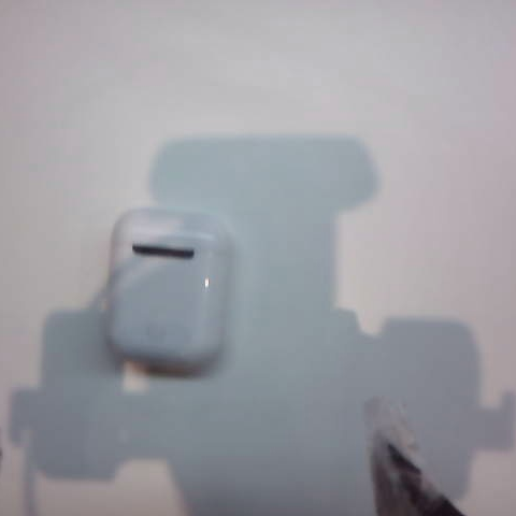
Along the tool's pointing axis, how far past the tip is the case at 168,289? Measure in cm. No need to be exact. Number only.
8

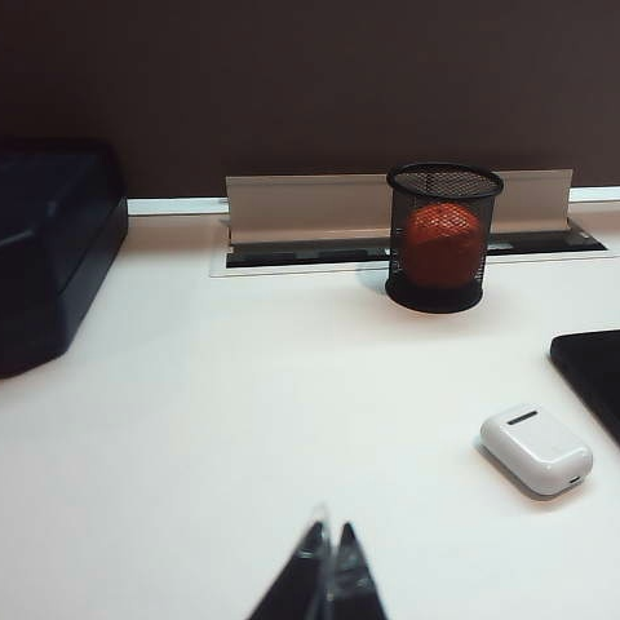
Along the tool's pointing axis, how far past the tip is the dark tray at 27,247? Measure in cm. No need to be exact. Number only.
26

